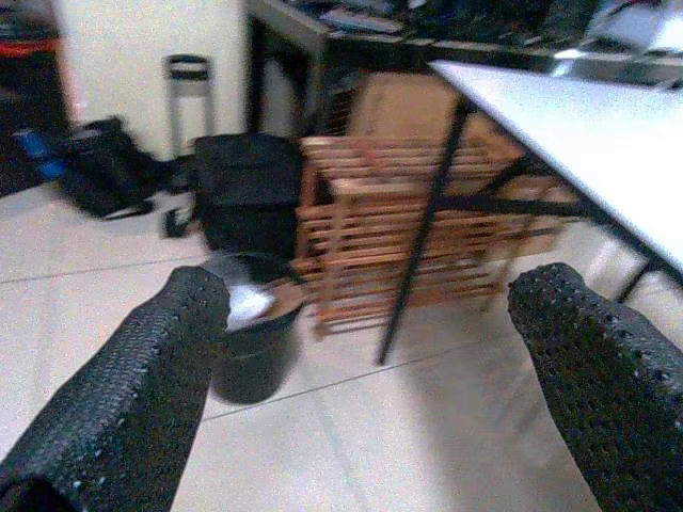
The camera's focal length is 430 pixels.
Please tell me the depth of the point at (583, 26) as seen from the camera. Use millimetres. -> 1011 millimetres
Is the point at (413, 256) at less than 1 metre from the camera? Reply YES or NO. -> YES
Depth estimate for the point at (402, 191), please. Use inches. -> 32.5 inches
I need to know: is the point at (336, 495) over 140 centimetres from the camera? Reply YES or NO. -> NO
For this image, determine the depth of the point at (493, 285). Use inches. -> 42.7 inches
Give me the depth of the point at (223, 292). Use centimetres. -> 9.4 centimetres
